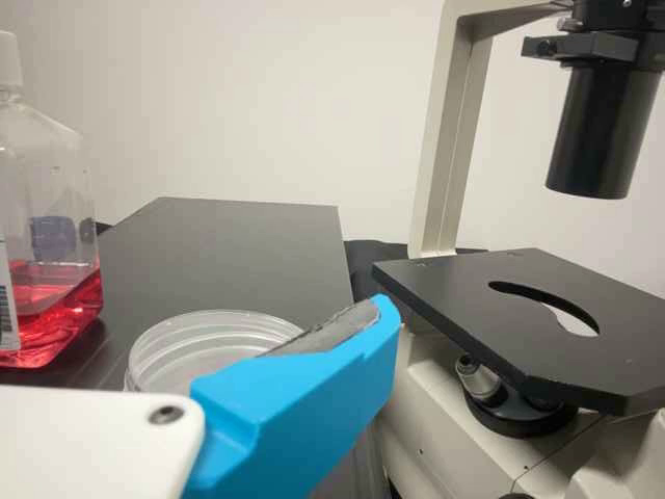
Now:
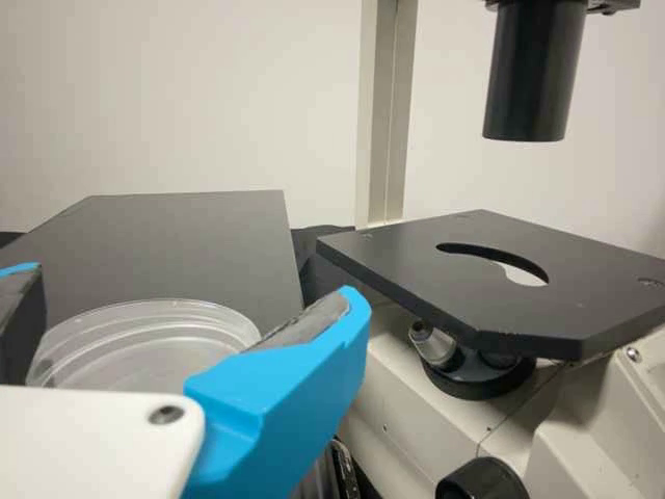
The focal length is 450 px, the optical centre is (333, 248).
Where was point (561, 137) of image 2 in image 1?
[624, 196]
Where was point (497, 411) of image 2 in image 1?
[535, 451]
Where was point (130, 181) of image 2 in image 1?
[193, 182]
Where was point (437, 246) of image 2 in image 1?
[489, 284]
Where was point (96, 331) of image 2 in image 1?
[179, 333]
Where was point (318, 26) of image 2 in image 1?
[385, 48]
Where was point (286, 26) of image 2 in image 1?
[354, 46]
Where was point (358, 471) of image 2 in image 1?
[393, 490]
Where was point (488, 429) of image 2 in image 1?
[525, 468]
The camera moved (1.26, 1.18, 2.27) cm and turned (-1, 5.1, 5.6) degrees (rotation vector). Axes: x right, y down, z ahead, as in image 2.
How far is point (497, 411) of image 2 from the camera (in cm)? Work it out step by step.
Match in image 1: (535, 451)
Lens distortion: small
With the camera's turn undone = (535, 451) rotated by (1, -5.1, -5.6) degrees = (505, 417)
Shift in x = 505 - 497 = 8 px, too small to triangulate
Depth ≈ 28.4 cm
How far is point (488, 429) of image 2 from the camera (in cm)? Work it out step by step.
Match in image 1: (525, 468)
Lens distortion: small
With the camera's turn undone = (525, 468) rotated by (1, -5.1, -5.6) degrees = (497, 434)
Shift in x = 497 - 488 = 9 px, too small to triangulate
Depth ≈ 27.5 cm
